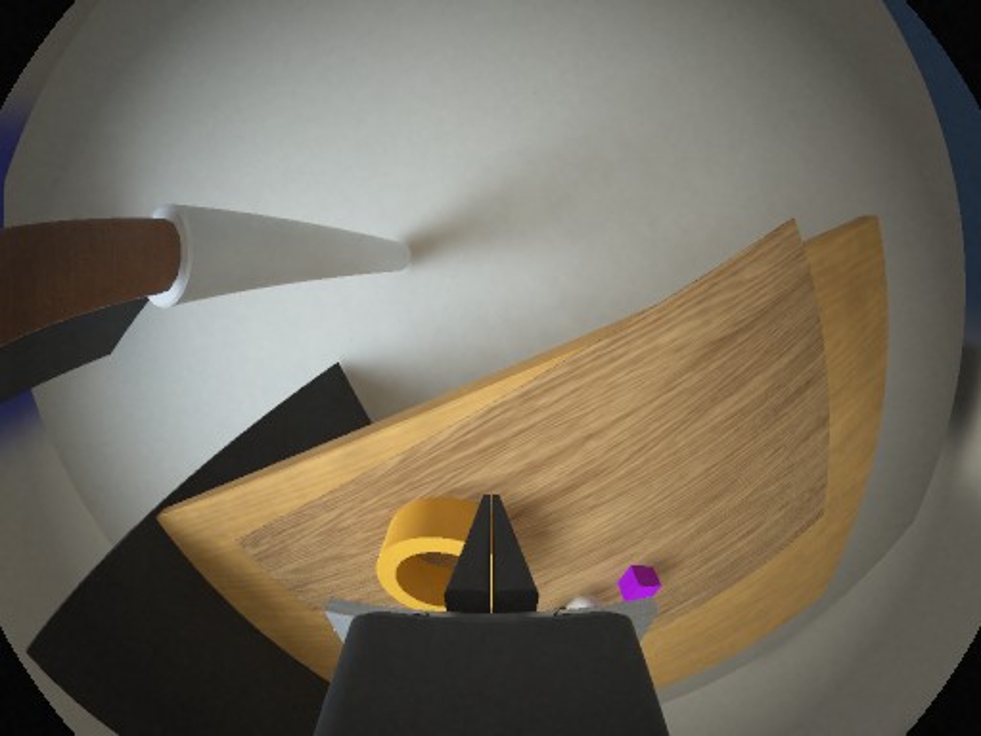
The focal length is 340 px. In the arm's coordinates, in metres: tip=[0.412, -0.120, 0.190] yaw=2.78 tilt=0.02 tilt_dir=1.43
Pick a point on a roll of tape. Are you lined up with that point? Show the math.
Roll of tape: at (418, 535)
Going straight down, the gripper lands at: (490, 397)
Gap right in the image: about -0.052 m
Gap up in the image: about -0.089 m
Image right, in the arm's axes = (cos(yaw), sin(yaw)) = (cos(2.78), sin(2.78)) = (-0.935, 0.354)
Image up, in the arm's axes = (-sin(yaw), cos(yaw)) = (-0.354, -0.935)
Move = gap right * image right + gap up * image up = -0.052 * (-0.935, 0.354) + (-0.089) * (-0.354, -0.935) = (0.080, 0.065) m
Goal = tip + move = (0.412, -0.120) + (0.080, 0.065) = (0.492, -0.055) m
Distance to move = sqrt(0.080^2 + 0.065^2) = 0.103 m
Lined up (within 0.02 m)? 0.103 >= 0.02, so no
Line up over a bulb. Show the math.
Bulb: at (581, 600)
Going straight down, the gripper lands at: (490, 397)
Gap right in the image: about 0.094 m
Gap up in the image: about -0.223 m
Image right, in the arm's axes = (cos(yaw), sin(yaw)) = (cos(2.78), sin(2.78)) = (-0.935, 0.354)
Image up, in the arm's axes = (-sin(yaw), cos(yaw)) = (-0.354, -0.935)
Move = gap right * image right + gap up * image up = 0.094 * (-0.935, 0.354) + (-0.223) * (-0.354, -0.935) = (-0.009, 0.242) m
Goal = tip + move = (0.412, -0.120) + (-0.009, 0.242) = (0.403, 0.122) m
Distance to move = sqrt((-0.009)^2 + 0.242^2) = 0.242 m
Lined up to begin with (within 0.02 m)? 0.242 >= 0.02, so no
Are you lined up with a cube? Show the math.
Cube: at (638, 583)
Going straight down, the gripper lands at: (490, 397)
Gap right in the image: about 0.146 m
Gap up in the image: about -0.192 m
Image right, in the arm's axes = (cos(yaw), sin(yaw)) = (cos(2.78), sin(2.78)) = (-0.935, 0.354)
Image up, in the arm's axes = (-sin(yaw), cos(yaw)) = (-0.354, -0.935)
Move = gap right * image right + gap up * image up = 0.146 * (-0.935, 0.354) + (-0.192) * (-0.354, -0.935) = (-0.069, 0.231) m
Goal = tip + move = (0.412, -0.120) + (-0.069, 0.231) = (0.343, 0.111) m
Distance to move = sqrt((-0.069)^2 + 0.231^2) = 0.241 m
Lined up (within 0.02 m)? 0.241 >= 0.02, so no
